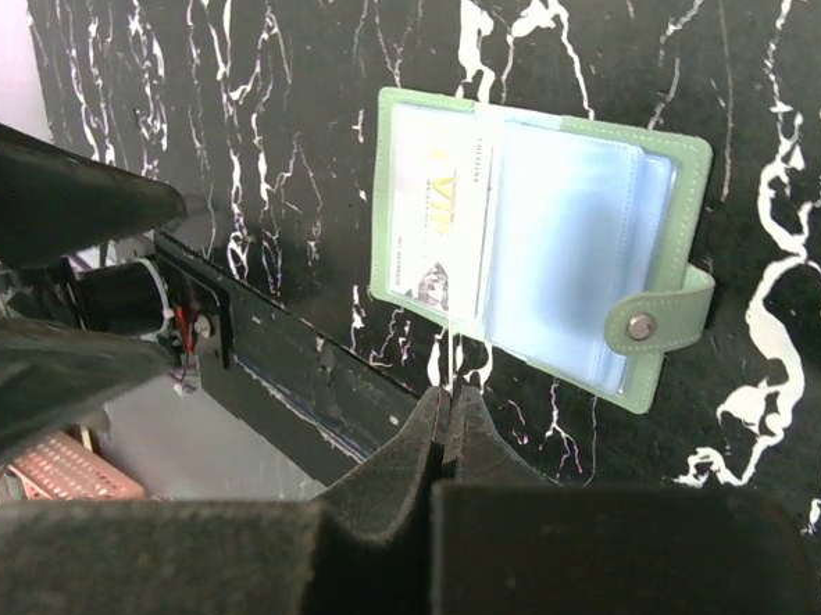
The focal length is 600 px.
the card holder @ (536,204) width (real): 10.0 centimeters
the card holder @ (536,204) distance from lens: 23.6 centimeters
